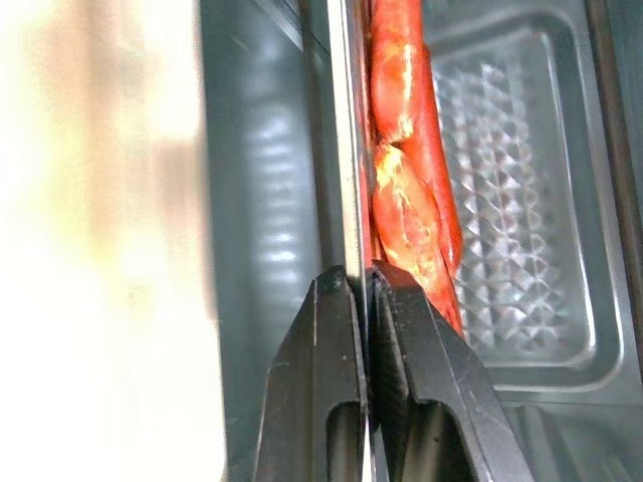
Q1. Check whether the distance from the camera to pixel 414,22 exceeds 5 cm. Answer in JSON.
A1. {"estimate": true}

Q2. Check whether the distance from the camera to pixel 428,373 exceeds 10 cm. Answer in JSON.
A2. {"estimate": false}

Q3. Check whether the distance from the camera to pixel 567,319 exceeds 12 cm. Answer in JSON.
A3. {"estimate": true}

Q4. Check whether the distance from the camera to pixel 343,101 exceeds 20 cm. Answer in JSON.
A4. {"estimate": false}

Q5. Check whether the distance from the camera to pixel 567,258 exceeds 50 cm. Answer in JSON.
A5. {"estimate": false}

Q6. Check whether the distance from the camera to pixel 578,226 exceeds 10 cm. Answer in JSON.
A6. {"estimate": true}

